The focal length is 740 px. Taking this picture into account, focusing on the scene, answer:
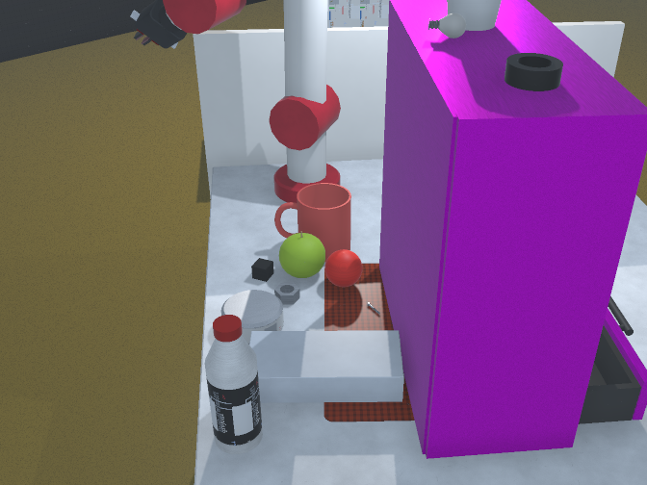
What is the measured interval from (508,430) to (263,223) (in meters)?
0.605

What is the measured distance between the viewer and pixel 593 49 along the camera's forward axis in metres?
1.400

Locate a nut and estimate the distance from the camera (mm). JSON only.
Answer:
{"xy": [287, 293], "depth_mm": 1105}

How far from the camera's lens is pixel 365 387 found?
898 millimetres

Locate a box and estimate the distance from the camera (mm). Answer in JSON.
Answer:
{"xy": [328, 366], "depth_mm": 907}

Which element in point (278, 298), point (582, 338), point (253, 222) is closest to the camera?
point (582, 338)

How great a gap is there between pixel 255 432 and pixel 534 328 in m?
0.337

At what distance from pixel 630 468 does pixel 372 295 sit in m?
0.430

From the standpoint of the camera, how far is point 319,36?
1.188 metres

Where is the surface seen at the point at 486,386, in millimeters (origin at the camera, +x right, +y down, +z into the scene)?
(175, 154, 780)

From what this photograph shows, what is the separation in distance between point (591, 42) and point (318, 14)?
1.877ft

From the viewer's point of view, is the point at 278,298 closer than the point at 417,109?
No

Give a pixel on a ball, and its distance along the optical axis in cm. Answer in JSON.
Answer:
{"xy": [343, 268], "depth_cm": 108.0}

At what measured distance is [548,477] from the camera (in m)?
0.810

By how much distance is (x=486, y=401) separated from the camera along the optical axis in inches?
31.22

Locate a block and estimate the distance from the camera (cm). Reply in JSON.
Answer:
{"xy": [262, 269], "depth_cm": 112.1}

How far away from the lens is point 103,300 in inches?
83.98

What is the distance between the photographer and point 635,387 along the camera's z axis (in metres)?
0.831

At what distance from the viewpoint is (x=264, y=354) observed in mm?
927

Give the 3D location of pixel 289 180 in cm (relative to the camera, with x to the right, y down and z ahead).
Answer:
(-6.2, -11.2, 133.5)

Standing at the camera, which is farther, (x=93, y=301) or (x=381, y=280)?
(x=93, y=301)
